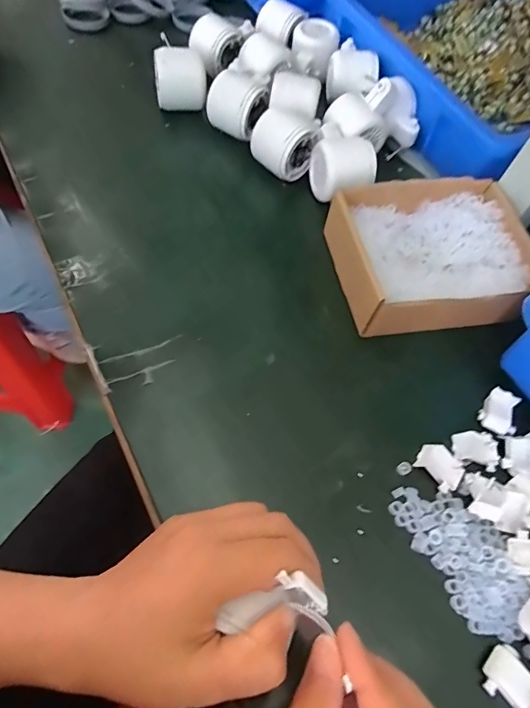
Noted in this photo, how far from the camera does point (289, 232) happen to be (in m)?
0.447

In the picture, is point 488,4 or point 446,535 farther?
point 488,4

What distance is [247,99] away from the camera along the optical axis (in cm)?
46.4

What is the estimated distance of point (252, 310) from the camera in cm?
38.2

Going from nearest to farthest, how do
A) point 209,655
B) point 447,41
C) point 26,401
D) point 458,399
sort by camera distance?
point 209,655, point 458,399, point 447,41, point 26,401

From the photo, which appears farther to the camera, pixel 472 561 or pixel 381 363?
pixel 381 363

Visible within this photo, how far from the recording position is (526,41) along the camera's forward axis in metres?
0.604

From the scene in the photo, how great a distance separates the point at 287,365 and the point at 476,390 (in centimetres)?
16.3

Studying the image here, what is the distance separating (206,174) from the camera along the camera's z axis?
0.492 m

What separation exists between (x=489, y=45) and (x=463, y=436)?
57.5 cm

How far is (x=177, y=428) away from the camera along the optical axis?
1.102 feet

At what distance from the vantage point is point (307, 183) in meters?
0.484

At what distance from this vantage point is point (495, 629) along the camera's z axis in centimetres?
27.7

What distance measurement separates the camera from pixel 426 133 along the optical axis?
1.600ft

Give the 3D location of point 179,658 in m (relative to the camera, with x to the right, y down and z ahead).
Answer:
(-0.037, 0.133, 0.186)

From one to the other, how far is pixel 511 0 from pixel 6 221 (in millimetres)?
762

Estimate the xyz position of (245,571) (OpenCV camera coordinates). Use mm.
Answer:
(-10, 104, 205)

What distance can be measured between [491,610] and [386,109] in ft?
1.554

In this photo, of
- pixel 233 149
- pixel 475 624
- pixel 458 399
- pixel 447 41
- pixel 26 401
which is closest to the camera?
pixel 475 624

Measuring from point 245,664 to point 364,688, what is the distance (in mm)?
51

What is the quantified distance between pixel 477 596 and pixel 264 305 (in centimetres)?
26.7

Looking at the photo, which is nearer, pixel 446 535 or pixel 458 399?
pixel 446 535

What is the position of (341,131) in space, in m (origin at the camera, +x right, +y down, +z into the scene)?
(0.081, -0.233, 0.464)
